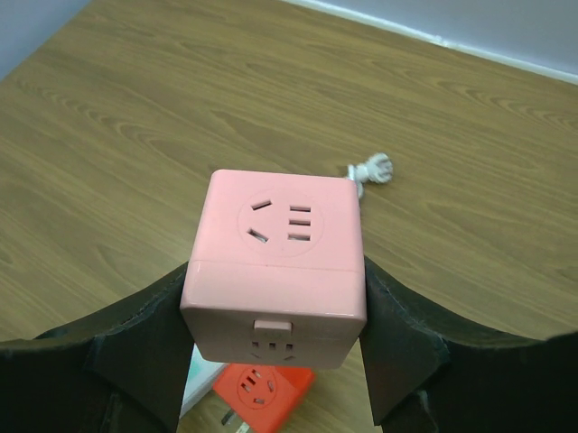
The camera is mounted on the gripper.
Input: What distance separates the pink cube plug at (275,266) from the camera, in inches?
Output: 5 inches
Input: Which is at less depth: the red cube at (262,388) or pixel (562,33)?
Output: The red cube at (262,388)
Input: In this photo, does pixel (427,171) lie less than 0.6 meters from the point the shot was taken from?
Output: Yes
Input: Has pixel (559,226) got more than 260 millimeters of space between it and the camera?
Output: Yes
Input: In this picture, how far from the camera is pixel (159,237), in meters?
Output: 0.40 meters
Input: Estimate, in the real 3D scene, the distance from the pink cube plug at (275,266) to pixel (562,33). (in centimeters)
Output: 49 centimeters
